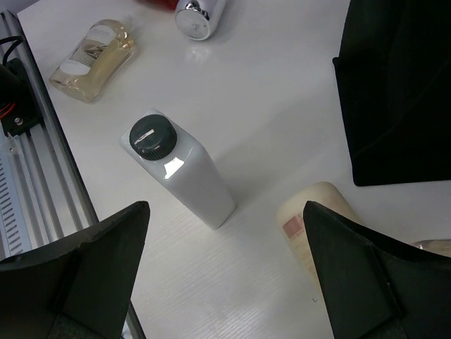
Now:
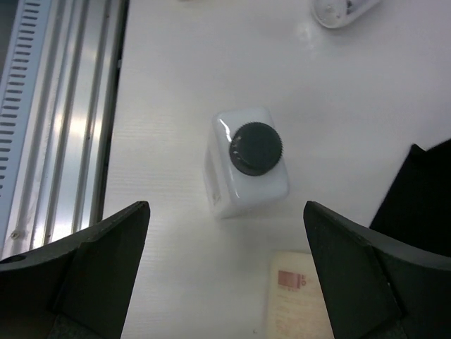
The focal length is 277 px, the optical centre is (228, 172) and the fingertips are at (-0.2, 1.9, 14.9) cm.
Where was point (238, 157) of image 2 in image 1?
[142, 149]
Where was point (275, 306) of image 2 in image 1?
[301, 257]
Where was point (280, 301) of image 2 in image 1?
[300, 250]
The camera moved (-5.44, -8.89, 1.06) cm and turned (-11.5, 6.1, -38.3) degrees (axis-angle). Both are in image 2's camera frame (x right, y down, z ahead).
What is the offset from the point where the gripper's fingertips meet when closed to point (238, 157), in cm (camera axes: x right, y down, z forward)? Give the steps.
Match in image 1: (142, 149)
Lens distortion: small
With the camera's turn undone = (142, 149) rotated by (11.5, -6.1, 38.3) degrees = (160, 29)
Disparity in y = 29 - 157 = -128 px
Pixels from centre = 29 - 172 = -143 px
Depth = (focal length * move down - pixels from centre * move ahead) / disparity = (277 * (-8.89) - (-143) * 1.06) / (-128) = (-2462.53 - (-151.58)) / (-128) = -2310.95 / (-128) = 18.1 cm
Right of the camera = (x - centre x) * depth / focal length = (238 - 228) * 18.1 / 277 = 0.7 cm
Down from the camera = (y - centre y) * depth / focal length = (157 - 172) * 18.1 / 277 = -1.0 cm
From the fingertips = (right, down, depth) - fingertips = (0.7, -1.0, 18.1) - (-0.2, 1.9, 14.9) = (0.9, -2.9, 3.2) cm
Between the fingers? no
